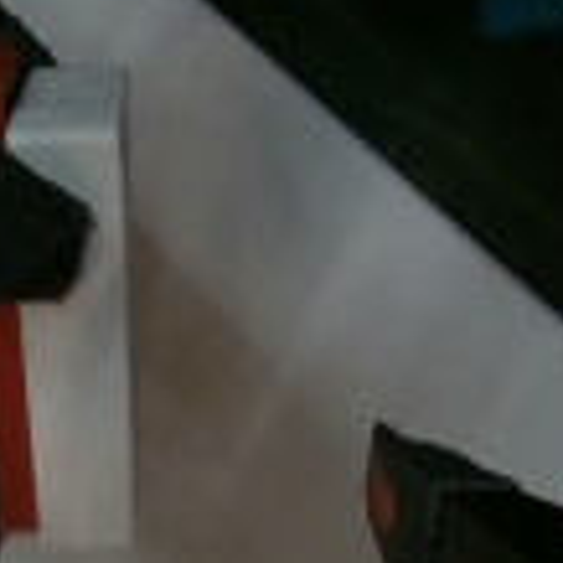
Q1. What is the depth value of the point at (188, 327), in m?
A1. The camera sees the point at (188, 327) at a depth of 0.26 metres.

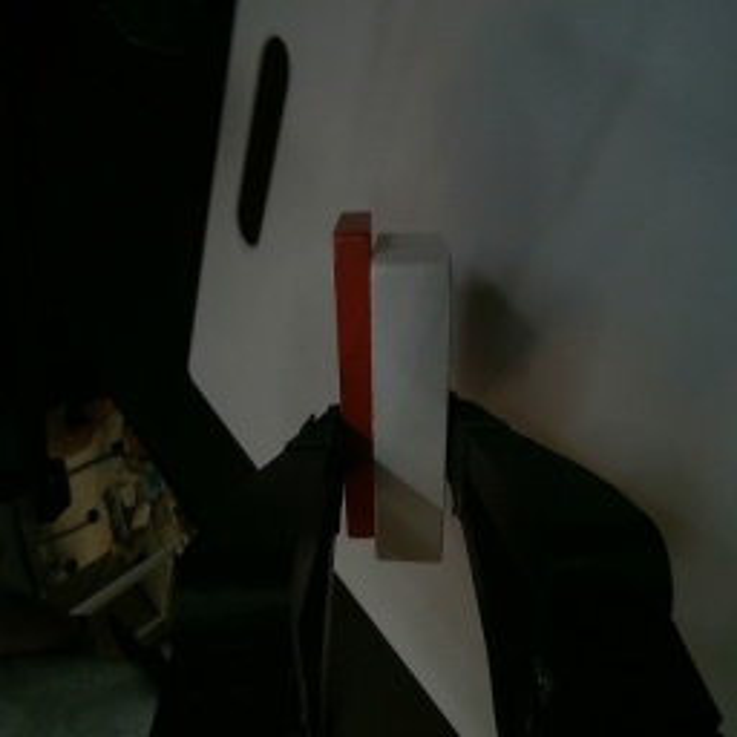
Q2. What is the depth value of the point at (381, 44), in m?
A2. The camera sees the point at (381, 44) at a depth of 0.18 metres.

